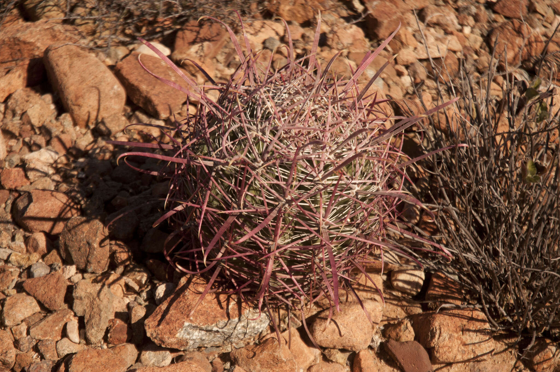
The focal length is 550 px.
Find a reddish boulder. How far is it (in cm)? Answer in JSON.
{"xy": [43, 211], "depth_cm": 54.4}
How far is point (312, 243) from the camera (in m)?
0.414
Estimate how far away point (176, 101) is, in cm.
62.8
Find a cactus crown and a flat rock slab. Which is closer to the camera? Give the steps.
Cactus crown: pixel (284, 179), depth: about 39.1 cm
Flat rock slab: pixel (204, 319), depth: about 45.3 cm
Compare the depths: 39.1 < 45.3
Answer: cactus crown
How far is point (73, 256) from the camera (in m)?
0.512
